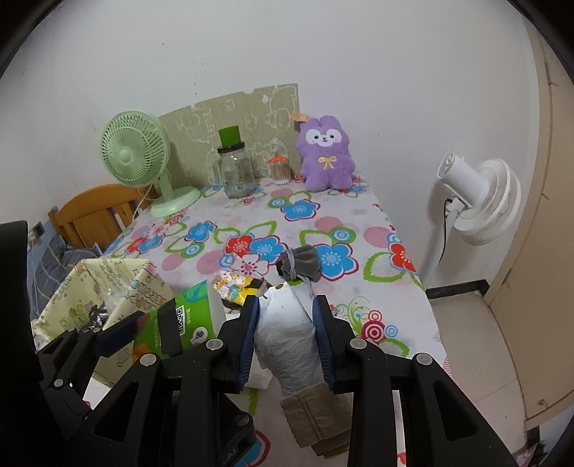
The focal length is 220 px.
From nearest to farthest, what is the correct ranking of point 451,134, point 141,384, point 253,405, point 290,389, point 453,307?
point 141,384
point 290,389
point 253,405
point 451,134
point 453,307

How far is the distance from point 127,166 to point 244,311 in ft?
1.789

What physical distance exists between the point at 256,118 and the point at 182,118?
0.245 meters

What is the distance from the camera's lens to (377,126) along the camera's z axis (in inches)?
21.59

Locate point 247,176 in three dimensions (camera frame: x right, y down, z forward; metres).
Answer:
(-0.097, -0.179, 0.548)

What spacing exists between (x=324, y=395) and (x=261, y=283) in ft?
0.663

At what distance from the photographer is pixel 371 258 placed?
0.320 m

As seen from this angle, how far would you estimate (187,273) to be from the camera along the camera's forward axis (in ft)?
1.157

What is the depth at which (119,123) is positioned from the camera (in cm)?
36.2

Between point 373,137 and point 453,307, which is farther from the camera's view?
point 453,307

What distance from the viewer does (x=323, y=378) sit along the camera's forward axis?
0.314 feet

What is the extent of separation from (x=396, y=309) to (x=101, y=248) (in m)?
1.275

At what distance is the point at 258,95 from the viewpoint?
0.523 metres

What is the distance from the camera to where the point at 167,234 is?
1.566 feet

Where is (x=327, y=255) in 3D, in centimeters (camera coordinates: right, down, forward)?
(6.7, 1.5, 34.2)

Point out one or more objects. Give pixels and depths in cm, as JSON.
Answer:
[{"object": "white plastic roll", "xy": [287, 330], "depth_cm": 10.2}]

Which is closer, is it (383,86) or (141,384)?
(141,384)

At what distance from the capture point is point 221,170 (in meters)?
0.523
